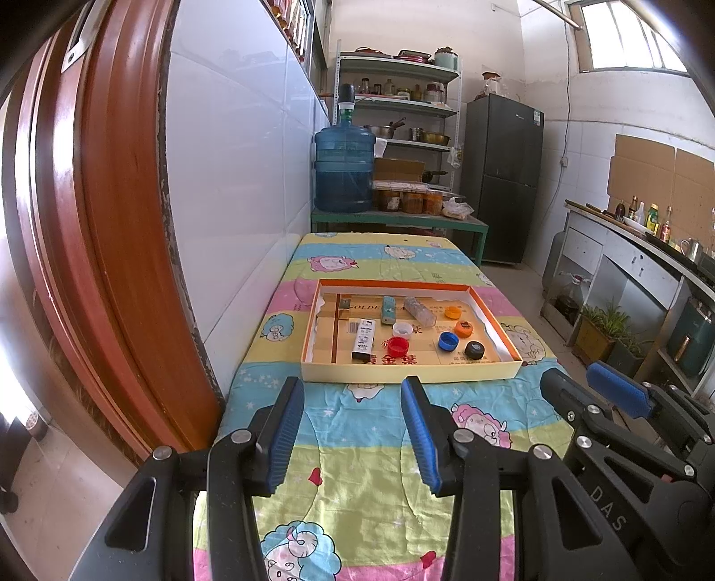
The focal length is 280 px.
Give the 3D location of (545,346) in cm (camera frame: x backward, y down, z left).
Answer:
(-40.7, 6.1, -34.6)

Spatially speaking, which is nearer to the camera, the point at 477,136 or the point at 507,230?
the point at 477,136

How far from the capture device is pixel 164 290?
0.196m

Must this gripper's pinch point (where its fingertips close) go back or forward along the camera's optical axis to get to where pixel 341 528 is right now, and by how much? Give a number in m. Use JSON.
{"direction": "forward", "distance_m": 0.052}

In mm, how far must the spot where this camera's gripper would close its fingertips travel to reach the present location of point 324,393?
200

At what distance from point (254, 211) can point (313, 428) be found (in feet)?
1.112

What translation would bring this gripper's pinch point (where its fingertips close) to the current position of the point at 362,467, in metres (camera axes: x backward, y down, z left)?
(-0.108, 0.117, -0.008)

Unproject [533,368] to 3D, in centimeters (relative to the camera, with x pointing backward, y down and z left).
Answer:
(-36.0, 8.7, -28.1)

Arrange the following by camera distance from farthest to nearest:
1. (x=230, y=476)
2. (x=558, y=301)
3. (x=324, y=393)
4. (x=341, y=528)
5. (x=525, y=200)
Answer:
(x=525, y=200) → (x=558, y=301) → (x=324, y=393) → (x=341, y=528) → (x=230, y=476)

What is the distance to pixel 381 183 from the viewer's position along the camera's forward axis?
1141 mm

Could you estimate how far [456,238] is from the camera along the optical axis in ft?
7.903

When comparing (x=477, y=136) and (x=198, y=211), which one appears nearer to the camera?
(x=198, y=211)

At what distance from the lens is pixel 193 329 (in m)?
0.247

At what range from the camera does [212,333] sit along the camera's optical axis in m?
0.287

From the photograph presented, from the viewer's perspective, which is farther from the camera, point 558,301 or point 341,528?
point 558,301

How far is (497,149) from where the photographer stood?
164.2 cm

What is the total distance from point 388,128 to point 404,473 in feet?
7.504

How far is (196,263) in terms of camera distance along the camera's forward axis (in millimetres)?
246

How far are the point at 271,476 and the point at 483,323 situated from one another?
45.9 centimetres

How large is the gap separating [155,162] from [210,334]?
0.194 m

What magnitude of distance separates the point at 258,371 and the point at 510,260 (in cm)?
245.3

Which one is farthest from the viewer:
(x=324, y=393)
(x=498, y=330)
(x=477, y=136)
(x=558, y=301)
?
(x=477, y=136)

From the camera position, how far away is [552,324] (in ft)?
4.530

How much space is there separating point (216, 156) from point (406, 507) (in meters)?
0.418

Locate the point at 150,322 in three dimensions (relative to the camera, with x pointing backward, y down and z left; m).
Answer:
(-0.178, 0.009, 0.165)

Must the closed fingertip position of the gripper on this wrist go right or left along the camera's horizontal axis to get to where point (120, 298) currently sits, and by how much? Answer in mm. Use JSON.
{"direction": "left", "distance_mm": 164}

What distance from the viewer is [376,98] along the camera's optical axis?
1.645 metres
